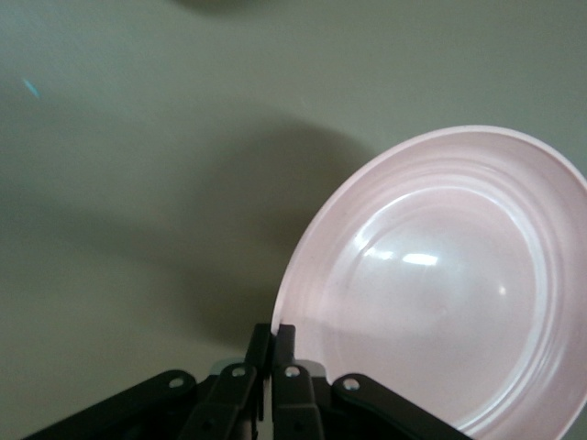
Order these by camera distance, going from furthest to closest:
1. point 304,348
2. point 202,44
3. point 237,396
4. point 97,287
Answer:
point 97,287 > point 202,44 > point 304,348 > point 237,396

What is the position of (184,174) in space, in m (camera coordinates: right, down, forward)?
(-0.087, -0.039, 0.278)

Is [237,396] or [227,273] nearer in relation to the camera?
[237,396]

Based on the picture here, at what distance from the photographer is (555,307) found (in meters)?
0.199

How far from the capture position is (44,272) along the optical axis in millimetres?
275

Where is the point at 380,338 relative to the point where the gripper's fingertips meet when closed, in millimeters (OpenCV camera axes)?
(57, 2, 34)

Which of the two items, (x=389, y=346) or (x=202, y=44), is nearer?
(x=389, y=346)

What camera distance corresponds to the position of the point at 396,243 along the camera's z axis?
0.190 meters

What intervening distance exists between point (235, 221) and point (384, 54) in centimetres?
18.1

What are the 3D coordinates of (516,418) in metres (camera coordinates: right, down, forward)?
(0.126, 0.111, 0.202)

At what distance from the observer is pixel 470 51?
295 millimetres

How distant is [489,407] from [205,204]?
9.26 inches

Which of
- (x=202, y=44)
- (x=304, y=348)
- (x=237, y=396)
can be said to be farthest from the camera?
(x=202, y=44)

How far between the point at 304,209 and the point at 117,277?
161 millimetres

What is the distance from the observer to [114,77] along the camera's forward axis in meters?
0.256

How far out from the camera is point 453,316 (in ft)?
0.653

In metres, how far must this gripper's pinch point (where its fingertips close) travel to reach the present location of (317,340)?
0.035

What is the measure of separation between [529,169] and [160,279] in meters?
0.266

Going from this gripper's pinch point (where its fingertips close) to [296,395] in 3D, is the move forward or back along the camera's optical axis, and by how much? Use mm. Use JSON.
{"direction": "back", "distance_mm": 60}

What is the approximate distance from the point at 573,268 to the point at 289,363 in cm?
17.2

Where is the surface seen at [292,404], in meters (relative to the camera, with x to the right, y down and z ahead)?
(-0.001, 0.049, 0.096)

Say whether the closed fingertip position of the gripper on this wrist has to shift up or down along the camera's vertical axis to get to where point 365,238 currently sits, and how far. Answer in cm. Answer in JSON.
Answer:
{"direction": "up", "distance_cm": 5.4}

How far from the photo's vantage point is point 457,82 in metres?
0.298

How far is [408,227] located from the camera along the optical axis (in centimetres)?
18.9

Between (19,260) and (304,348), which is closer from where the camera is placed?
(304,348)

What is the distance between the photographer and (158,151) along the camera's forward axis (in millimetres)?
271

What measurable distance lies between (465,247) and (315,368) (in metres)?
0.103
